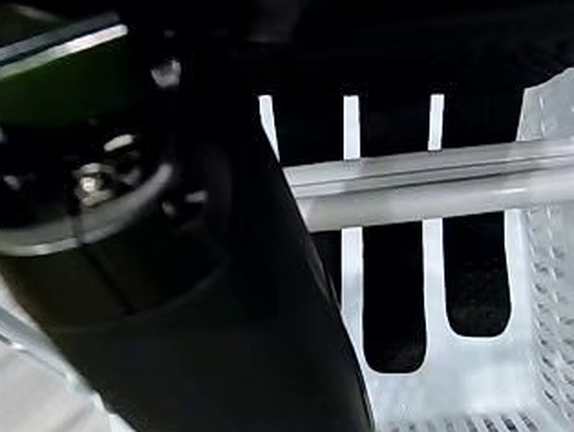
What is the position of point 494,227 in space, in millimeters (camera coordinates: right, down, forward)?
(53, 3, 135)

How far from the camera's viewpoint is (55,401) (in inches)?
30.76

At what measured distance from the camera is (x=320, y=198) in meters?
0.107

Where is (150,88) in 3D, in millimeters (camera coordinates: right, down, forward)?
(-14, -13, 61)

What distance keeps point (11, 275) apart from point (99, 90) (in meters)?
0.022

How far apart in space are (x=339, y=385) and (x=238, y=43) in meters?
0.053

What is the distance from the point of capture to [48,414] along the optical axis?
77.8cm

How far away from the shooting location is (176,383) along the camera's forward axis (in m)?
0.072

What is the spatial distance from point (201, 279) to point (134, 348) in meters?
0.013

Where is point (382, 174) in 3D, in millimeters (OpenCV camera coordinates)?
(19, -8, 106)

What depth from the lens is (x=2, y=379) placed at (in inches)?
32.18

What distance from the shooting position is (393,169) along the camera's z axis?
0.348ft

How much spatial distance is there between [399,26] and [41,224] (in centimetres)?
4.2

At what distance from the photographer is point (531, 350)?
411mm

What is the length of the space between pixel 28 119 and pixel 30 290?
0.018 meters

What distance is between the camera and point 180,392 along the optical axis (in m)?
0.073

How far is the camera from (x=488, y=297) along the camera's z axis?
0.142 metres
